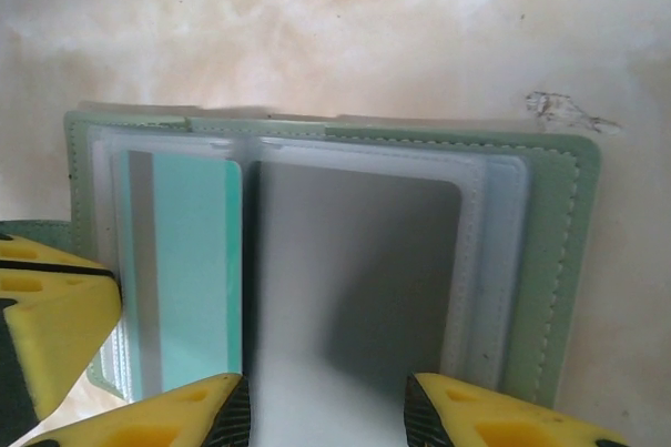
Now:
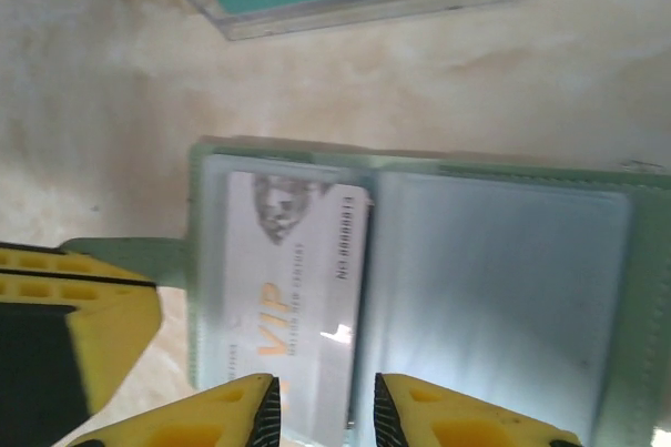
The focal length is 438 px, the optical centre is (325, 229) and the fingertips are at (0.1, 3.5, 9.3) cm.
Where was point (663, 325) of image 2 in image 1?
[557, 312]
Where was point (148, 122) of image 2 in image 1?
[26, 90]
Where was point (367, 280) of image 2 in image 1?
[253, 271]
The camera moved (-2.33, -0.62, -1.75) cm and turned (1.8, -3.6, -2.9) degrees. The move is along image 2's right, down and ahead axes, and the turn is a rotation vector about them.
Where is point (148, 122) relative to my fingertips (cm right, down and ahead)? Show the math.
Match in image 1: (26, 90)
Lens distortion: small
Corrected for the turn = (26, 90) rotated by (-1.8, 3.6, 2.9) degrees = (74, 97)
Shift in x = 74 - 148 = -74 px
Pixels from centre = 74 - 325 = -251 px
Depth = (focal length * move right - pixels from centre * move ahead) / shift = (438 * (-2.33) - (-251) * (-1.75)) / (-74) = (-1020.54 - 439.25) / (-74) = -1459.79 / (-74) = 19.7 cm
Right of the camera = (x - centre x) * depth / focal length = (148 - 325) * 19.7 / 438 = -8.0 cm
Down from the camera = (y - centre y) * depth / focal length = (122 - 229) * 19.7 / 438 = -4.8 cm
Offset = (right, down, depth) - fingertips = (-8.0, -4.8, 19.7) - (0.1, 3.5, 9.3) = (-8.1, -8.3, 10.4) cm
Between the fingers? no
